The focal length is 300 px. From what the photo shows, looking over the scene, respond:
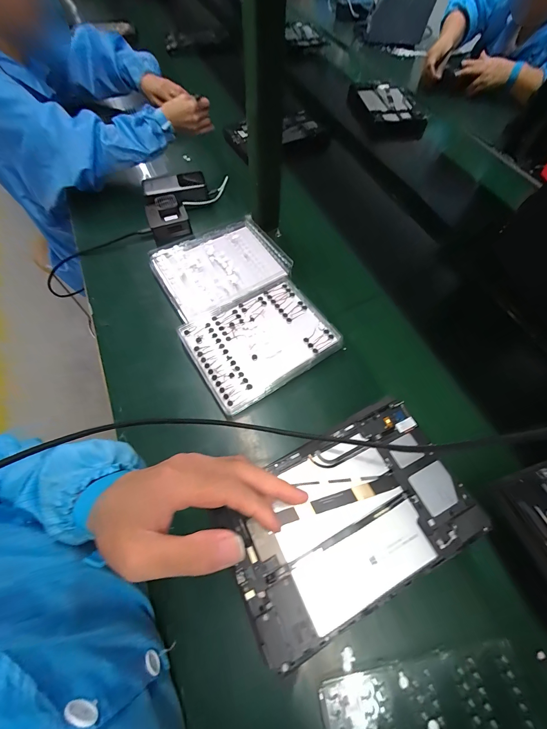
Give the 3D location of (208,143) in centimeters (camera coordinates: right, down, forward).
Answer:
(-17.0, -57.8, 77.9)

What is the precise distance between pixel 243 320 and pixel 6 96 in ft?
2.111

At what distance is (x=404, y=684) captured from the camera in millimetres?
310

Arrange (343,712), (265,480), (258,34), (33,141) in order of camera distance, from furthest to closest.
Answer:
(33,141) > (258,34) > (343,712) > (265,480)

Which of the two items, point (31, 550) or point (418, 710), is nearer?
point (31, 550)

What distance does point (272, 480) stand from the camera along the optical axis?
221 millimetres

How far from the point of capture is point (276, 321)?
0.494m

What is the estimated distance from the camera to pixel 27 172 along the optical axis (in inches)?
26.20

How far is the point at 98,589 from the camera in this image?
0.252m

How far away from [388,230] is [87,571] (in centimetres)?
75.5

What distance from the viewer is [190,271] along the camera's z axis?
1.775 ft

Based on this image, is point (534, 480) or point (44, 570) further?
point (534, 480)

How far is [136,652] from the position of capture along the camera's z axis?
10.12 inches

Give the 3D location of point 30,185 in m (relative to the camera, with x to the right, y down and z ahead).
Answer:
(-0.557, -0.411, 0.681)

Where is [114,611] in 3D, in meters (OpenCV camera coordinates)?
(-0.136, 0.212, 0.255)

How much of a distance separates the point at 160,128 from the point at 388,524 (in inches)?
31.33

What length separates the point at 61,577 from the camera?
0.748 feet

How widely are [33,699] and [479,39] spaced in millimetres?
1693

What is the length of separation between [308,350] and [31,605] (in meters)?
0.391

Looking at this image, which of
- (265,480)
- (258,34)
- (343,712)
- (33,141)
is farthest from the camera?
(33,141)

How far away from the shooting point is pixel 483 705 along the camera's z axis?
304 mm

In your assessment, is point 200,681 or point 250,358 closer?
point 200,681

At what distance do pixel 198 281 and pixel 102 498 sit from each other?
39.4 cm
